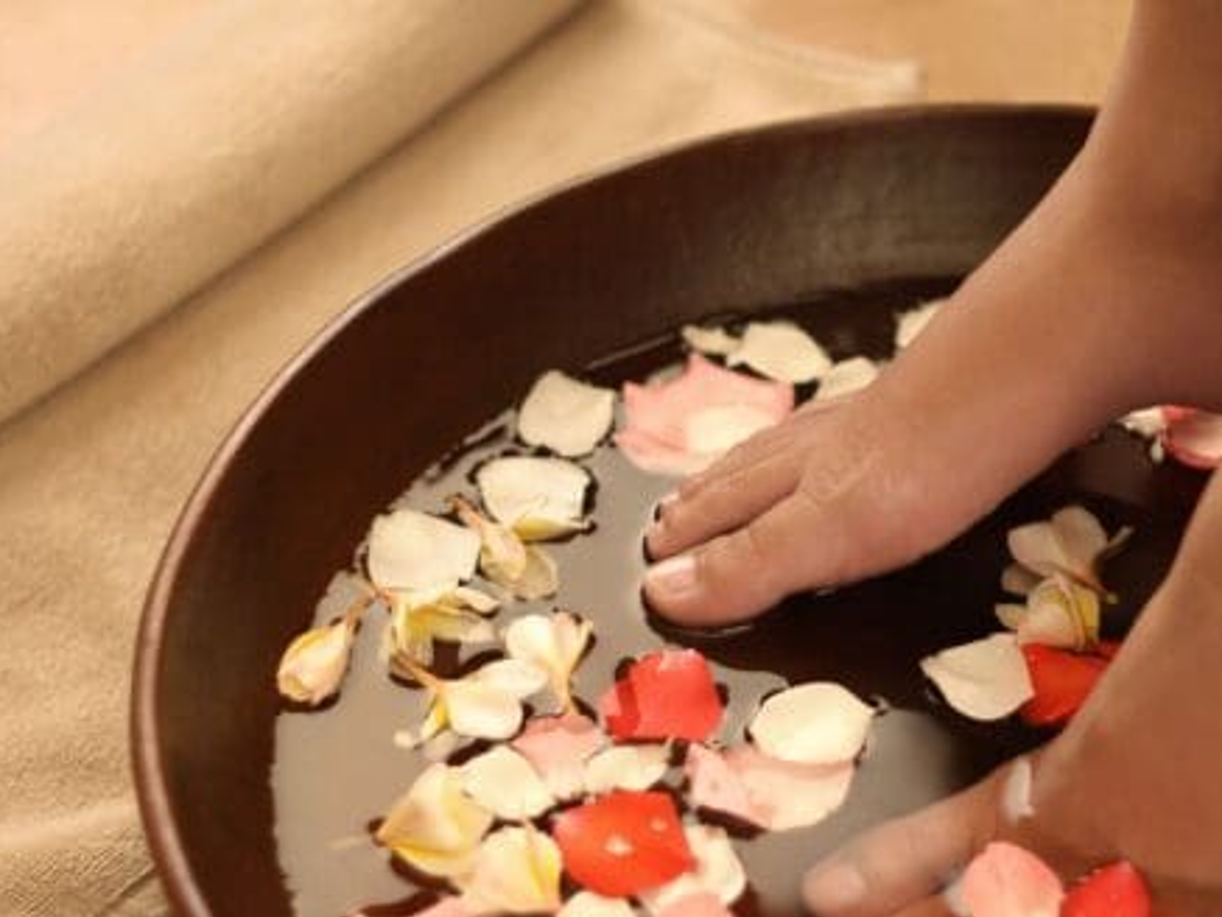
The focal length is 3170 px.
* **depth order the surface at (1050, 510) vs the surface at (1192, 907) - farther:** The surface at (1050, 510)
* **the pink petal at (686, 409) observed depth:** 39.3 inches
* **more distant of the surface at (202, 415) / the surface at (1201, 88):** The surface at (202, 415)
* **the pink petal at (686, 409) to the surface at (1201, 88) dist:** 8.1 inches
